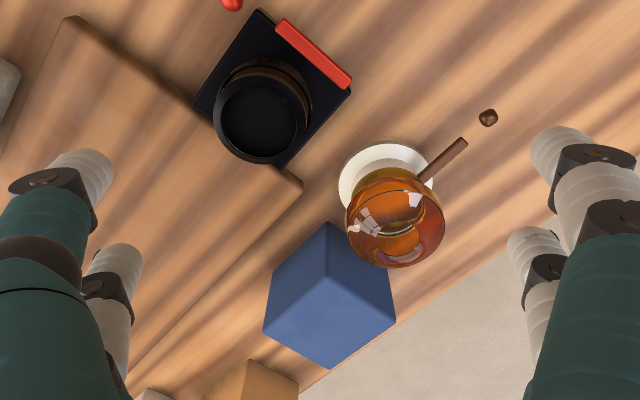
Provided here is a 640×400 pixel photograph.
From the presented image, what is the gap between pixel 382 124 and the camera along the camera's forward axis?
0.365 metres

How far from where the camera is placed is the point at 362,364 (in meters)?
1.678

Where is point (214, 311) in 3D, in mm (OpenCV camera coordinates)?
(-133, 141, 500)

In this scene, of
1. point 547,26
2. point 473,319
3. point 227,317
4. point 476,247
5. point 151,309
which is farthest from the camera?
point 473,319

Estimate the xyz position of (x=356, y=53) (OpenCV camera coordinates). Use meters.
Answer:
(0.031, -0.123, 0.333)

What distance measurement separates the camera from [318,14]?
318 millimetres

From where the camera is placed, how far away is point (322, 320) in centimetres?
37.4

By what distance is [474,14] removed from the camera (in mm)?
315

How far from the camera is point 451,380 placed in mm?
1722

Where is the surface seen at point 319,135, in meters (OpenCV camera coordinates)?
(0.000, -0.061, 0.372)

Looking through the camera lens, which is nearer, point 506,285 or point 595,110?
point 595,110

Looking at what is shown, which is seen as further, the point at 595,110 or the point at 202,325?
the point at 202,325

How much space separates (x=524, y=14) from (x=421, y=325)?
1.404 meters

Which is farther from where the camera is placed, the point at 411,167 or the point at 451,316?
the point at 451,316

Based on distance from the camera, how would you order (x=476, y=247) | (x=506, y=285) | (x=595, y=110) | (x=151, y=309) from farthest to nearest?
1. (x=506, y=285)
2. (x=151, y=309)
3. (x=476, y=247)
4. (x=595, y=110)

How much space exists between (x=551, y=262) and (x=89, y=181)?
138 mm

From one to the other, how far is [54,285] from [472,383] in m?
1.974

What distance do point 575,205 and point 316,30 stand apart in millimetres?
282

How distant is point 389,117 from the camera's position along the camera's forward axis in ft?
1.186

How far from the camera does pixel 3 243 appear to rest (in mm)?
76

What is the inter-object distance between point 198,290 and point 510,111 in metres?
0.372

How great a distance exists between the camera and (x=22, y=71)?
347 mm

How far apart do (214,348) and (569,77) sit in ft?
1.677
